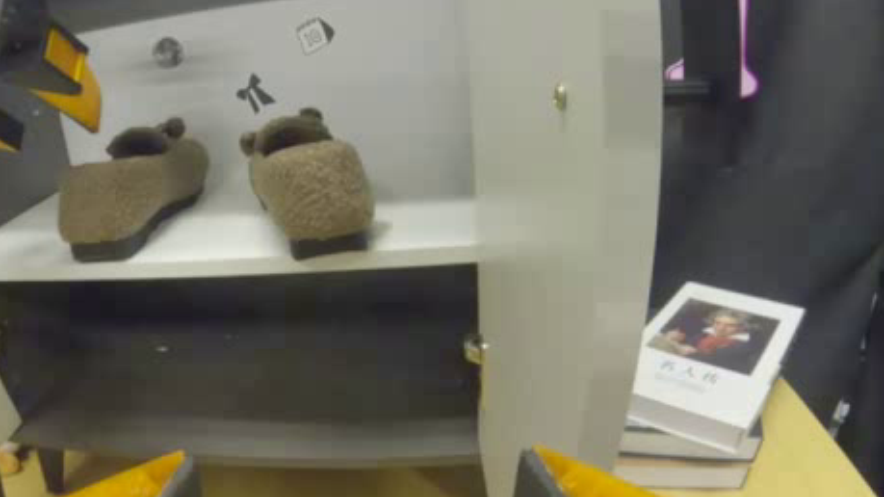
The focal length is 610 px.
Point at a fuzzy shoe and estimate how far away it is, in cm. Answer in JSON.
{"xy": [309, 168], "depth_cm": 39.5}
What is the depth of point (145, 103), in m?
0.68
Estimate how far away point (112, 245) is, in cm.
45.2
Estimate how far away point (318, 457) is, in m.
0.46
